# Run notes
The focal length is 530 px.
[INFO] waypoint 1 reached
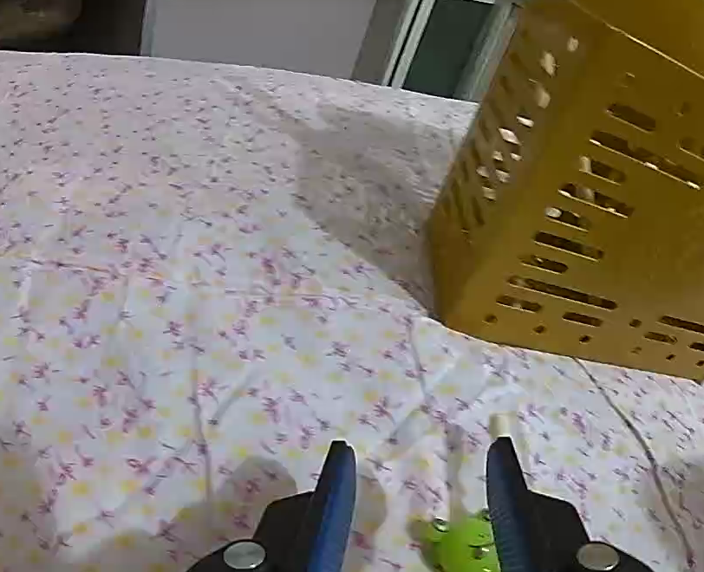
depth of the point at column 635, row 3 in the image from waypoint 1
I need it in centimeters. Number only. 17.7
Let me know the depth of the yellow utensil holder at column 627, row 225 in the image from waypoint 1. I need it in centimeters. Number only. 16.8
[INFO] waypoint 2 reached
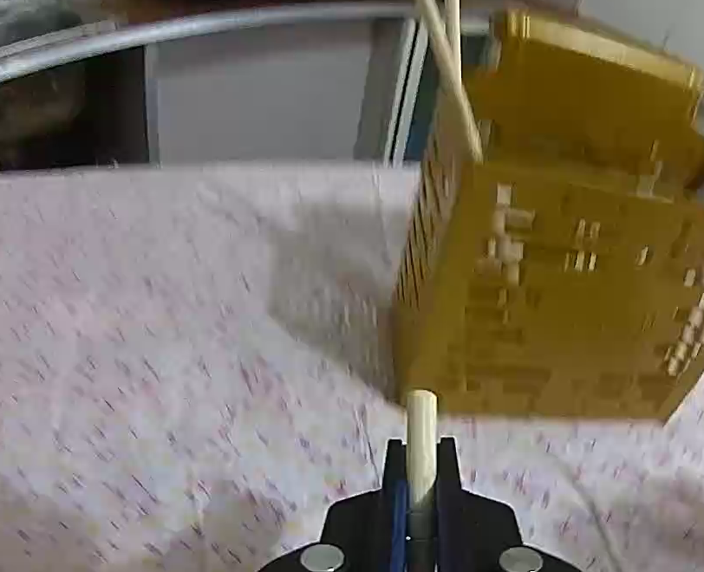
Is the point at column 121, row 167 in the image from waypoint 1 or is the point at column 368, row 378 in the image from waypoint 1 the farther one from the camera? point at column 121, row 167 in the image from waypoint 1
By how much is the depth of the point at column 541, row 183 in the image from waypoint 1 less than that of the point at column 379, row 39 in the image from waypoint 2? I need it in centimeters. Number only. 96.7
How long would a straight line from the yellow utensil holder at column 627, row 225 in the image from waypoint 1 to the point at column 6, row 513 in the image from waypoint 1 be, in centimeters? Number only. 21.4
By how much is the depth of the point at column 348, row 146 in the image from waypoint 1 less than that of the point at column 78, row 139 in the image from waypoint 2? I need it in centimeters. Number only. 55.4
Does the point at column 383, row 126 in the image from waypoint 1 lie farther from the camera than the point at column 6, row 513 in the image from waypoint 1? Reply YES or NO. YES
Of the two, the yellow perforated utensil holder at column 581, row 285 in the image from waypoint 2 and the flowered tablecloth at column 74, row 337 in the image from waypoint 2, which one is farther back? flowered tablecloth
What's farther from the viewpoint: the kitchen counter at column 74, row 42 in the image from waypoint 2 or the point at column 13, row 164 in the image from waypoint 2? point at column 13, row 164 in the image from waypoint 2
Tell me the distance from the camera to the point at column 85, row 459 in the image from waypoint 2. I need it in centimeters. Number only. 19.5
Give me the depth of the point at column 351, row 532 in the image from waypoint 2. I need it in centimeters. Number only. 8.6
